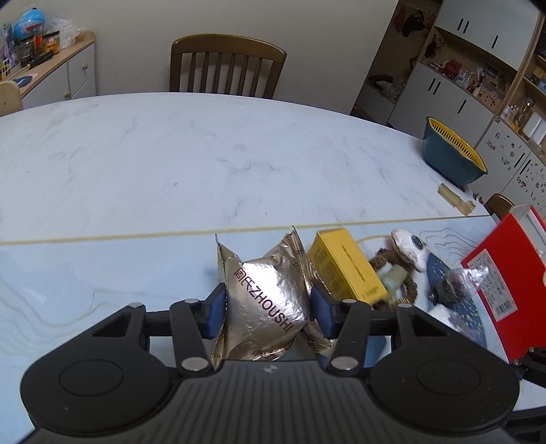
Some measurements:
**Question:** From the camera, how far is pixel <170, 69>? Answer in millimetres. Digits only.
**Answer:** 764

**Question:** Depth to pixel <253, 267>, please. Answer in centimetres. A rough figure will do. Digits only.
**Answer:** 14

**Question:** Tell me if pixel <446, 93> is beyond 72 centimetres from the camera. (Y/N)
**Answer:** Y.

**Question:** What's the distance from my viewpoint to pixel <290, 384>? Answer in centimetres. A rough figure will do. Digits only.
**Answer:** 5

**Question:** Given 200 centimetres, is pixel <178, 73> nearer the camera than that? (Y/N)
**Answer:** Y.

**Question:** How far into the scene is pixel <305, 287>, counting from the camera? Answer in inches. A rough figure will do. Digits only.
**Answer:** 6

